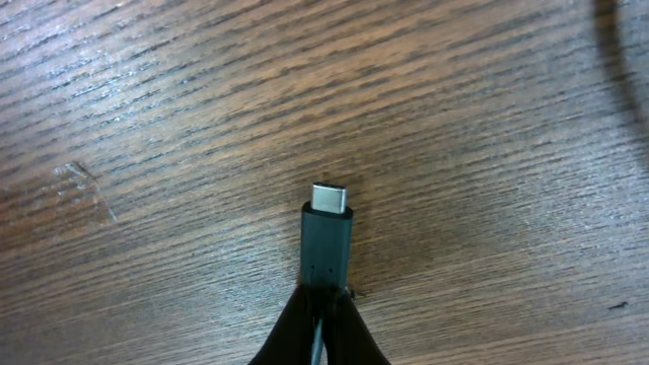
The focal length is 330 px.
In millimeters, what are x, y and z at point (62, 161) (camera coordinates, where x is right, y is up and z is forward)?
(-65, 5, 82)

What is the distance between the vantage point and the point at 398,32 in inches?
2.63

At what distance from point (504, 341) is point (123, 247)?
0.12 metres

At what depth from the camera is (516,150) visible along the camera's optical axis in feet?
0.25

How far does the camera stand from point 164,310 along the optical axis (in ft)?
0.33

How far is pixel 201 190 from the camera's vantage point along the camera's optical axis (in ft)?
0.27

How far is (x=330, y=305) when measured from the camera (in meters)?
0.09

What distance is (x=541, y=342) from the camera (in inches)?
3.94

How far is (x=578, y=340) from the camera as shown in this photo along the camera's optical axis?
3.90 inches

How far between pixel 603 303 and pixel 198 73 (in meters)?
0.12

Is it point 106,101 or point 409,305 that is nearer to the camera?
point 106,101

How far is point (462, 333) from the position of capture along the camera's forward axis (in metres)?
0.10

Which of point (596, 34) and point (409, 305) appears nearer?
point (596, 34)

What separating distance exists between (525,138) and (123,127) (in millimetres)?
94

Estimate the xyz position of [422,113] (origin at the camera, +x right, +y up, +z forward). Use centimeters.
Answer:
(2.3, 1.5, 7.3)

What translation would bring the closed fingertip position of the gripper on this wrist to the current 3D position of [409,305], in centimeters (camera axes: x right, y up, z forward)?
(2.6, -0.1, 0.1)

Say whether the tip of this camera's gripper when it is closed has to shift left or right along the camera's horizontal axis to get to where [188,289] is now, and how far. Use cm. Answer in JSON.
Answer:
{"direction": "left", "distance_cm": 3.9}

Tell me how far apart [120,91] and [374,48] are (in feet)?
0.19

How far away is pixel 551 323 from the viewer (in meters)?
0.10

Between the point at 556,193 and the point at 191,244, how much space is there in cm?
9.5

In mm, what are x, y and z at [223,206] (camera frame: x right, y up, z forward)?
(-25, -6, 85)

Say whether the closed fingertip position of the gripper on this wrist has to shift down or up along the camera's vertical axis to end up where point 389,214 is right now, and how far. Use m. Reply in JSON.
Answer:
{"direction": "up", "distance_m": 0.027}

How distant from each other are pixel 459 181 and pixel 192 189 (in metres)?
0.07

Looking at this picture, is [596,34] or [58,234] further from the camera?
[58,234]

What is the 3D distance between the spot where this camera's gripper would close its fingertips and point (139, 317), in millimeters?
58
